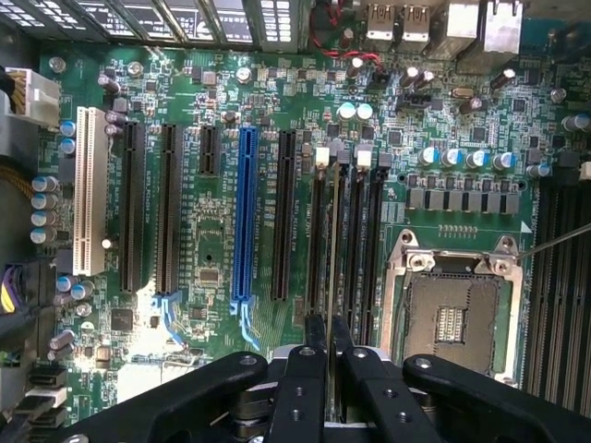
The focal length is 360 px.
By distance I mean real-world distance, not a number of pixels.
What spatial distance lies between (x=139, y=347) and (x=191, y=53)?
162 millimetres

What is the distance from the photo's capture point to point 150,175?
19.4 cm

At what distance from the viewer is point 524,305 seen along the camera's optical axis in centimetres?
20.1

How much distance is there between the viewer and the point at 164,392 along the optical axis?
87 mm

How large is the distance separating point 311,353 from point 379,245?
0.309 ft

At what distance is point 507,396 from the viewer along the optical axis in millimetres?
86

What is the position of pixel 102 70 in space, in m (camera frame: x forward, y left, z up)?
(0.191, 0.102, 0.082)

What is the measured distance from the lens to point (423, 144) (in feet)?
0.640

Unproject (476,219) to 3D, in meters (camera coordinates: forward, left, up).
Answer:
(0.198, -0.100, 0.004)

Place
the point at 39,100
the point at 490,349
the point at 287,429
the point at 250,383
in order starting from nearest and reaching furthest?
the point at 287,429 → the point at 250,383 → the point at 39,100 → the point at 490,349

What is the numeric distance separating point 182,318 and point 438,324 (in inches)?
5.54

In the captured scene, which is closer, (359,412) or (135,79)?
(359,412)

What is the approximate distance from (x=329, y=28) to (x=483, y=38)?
74 millimetres

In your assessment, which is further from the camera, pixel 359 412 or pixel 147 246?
pixel 147 246

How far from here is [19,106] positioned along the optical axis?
0.547ft

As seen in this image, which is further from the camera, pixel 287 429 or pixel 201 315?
pixel 201 315

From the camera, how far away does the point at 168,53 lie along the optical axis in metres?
0.191

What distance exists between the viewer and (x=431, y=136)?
19.5 centimetres

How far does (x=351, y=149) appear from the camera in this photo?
195 mm

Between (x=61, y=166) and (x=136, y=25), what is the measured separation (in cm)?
8.1

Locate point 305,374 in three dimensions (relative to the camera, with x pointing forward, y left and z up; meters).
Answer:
(0.097, -0.003, -0.040)

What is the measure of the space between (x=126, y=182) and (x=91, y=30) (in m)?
0.077

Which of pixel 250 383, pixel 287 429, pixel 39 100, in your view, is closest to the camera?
pixel 287 429
